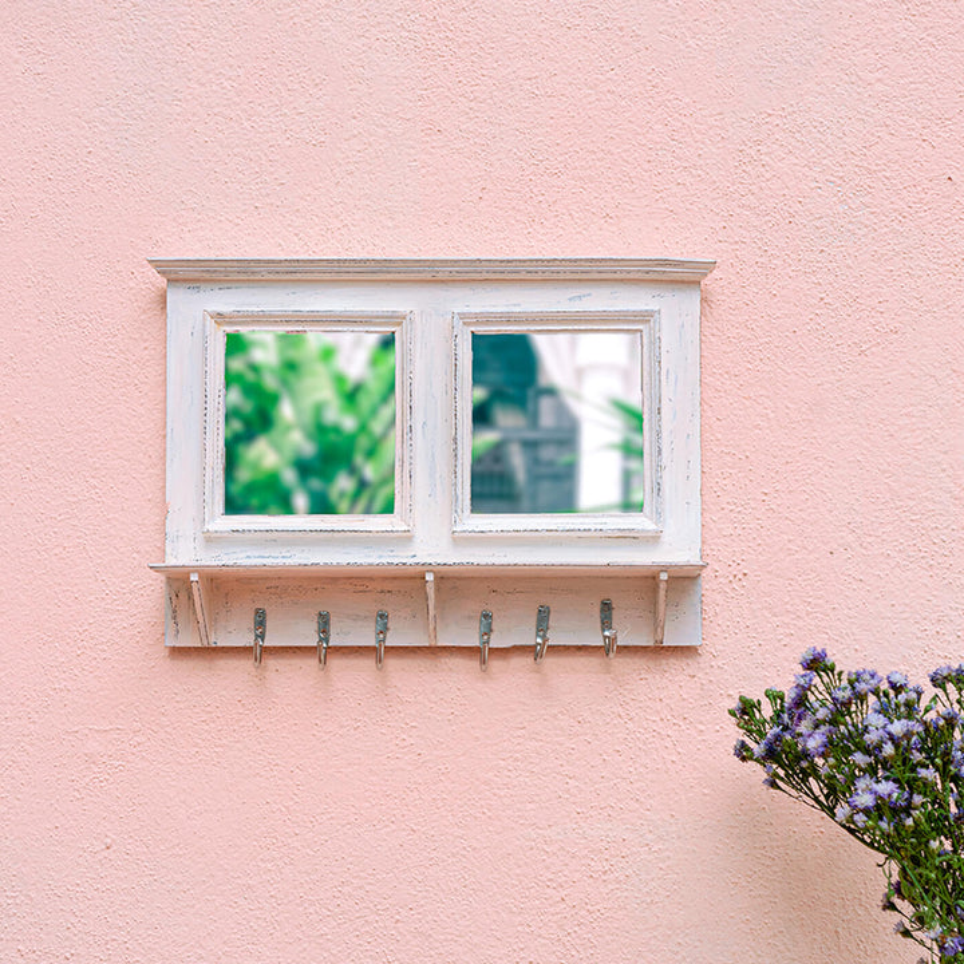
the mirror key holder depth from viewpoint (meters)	1.33
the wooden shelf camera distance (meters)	1.31
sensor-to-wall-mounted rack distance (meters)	1.35
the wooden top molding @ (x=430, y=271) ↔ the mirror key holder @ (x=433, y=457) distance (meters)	0.18
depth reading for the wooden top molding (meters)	1.33
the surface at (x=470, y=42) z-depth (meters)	1.39
